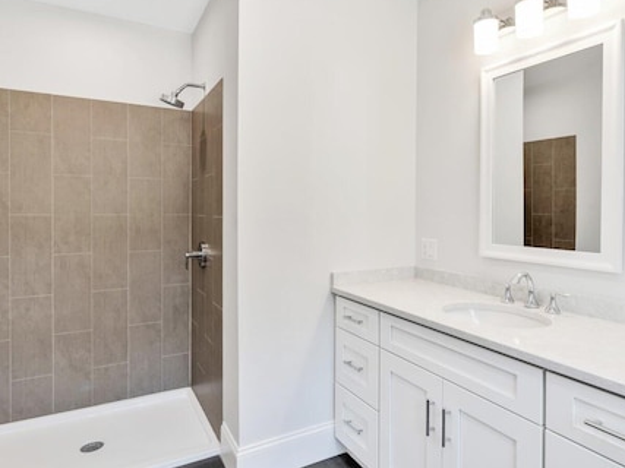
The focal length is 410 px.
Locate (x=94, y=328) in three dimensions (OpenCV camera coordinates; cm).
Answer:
(-135, 59, 272)

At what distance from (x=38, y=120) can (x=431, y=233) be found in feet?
7.76

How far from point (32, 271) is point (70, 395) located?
0.79 meters

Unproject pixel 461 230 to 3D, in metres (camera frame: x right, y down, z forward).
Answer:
(0.76, -0.02, 2.05)

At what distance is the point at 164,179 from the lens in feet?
9.33

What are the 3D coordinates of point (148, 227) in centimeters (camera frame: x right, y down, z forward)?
(-107, -5, 282)

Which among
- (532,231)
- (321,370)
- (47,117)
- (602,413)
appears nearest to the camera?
(602,413)

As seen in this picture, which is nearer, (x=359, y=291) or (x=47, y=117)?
(x=359, y=291)

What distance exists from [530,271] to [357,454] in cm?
113

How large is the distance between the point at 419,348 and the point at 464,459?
15.0 inches

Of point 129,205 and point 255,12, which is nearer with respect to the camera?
point 255,12

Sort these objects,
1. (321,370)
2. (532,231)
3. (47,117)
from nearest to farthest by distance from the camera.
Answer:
(532,231) → (321,370) → (47,117)

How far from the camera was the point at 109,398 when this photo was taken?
2.76 m

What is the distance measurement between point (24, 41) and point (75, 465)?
7.64 ft

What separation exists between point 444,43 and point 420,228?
100 centimetres

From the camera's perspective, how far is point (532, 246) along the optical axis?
1711 millimetres

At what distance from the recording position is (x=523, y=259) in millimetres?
1728

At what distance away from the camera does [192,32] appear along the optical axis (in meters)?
2.85

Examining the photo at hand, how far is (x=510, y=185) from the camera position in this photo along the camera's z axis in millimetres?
1810

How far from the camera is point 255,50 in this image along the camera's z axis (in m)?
1.89

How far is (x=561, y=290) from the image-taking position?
5.22ft

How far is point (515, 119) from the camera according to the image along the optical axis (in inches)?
69.2

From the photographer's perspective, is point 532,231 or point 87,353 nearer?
point 532,231
